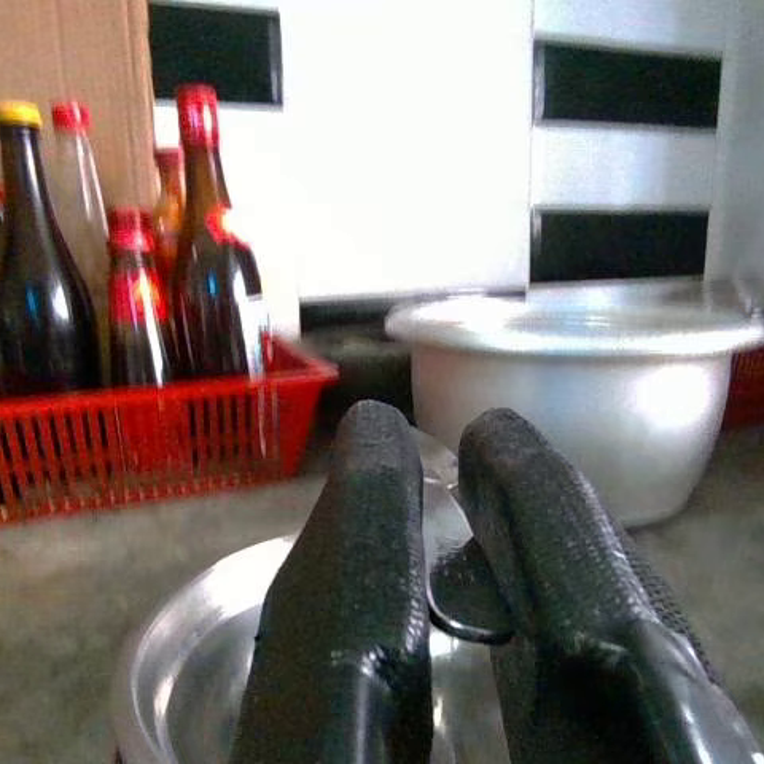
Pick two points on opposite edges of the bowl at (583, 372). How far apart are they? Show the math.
Physical size ≈ 22.2 cm
Endpoints: (426, 304), (716, 430)
Apparent size = √((716 − 426)² + (430 − 304)²) = 316 px
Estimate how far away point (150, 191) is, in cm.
60.0
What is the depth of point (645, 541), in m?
0.38
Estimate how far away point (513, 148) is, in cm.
74.9
